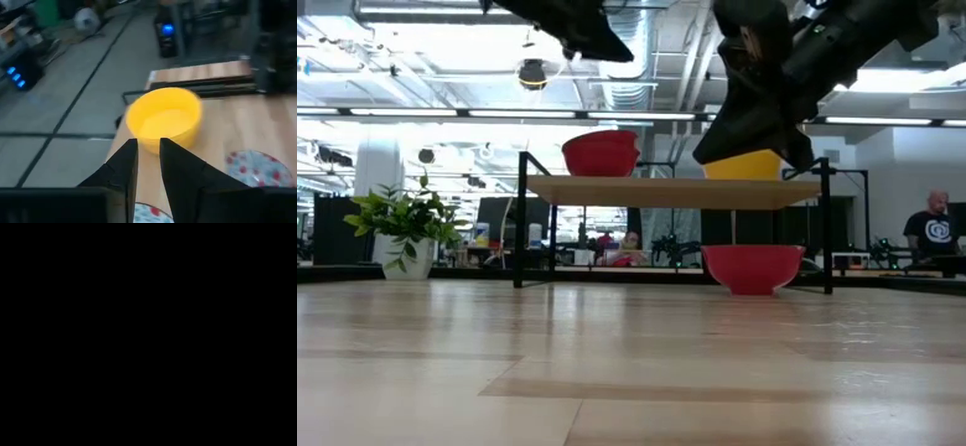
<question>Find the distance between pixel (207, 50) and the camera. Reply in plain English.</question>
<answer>It's 2.32m away.</answer>
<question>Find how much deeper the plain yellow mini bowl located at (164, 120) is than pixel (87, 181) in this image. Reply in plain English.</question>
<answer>About 0.28m.</answer>
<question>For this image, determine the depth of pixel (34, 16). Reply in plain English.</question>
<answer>Its depth is about 3.74m.</answer>
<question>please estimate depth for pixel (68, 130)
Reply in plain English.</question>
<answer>Looks like 2.03m.</answer>
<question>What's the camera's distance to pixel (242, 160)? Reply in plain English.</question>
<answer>I'd estimate 0.43m.</answer>
